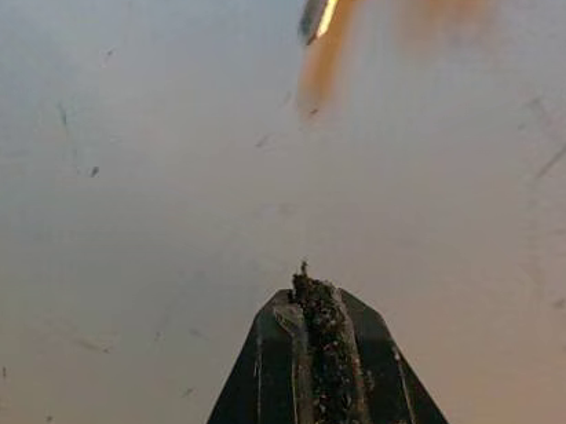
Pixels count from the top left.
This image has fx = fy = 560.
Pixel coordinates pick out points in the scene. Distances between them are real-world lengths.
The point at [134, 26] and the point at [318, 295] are seven centimetres apart.
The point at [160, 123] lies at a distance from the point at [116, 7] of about three centimetres.
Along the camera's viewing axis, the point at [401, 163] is twelve centimetres out.
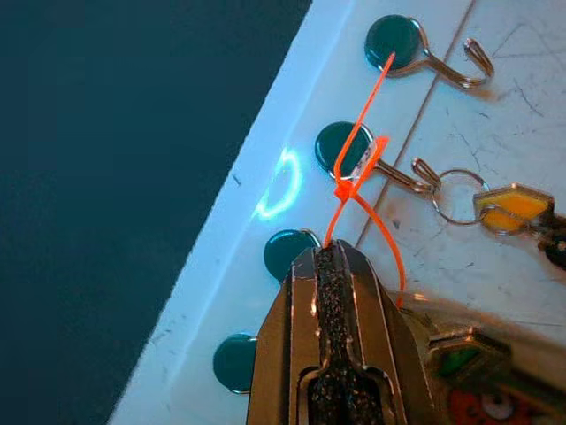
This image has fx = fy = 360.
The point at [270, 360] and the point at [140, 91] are thirteen centimetres apart.
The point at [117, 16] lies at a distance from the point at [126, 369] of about fifteen centimetres.
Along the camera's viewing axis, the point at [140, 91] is fifteen centimetres out.
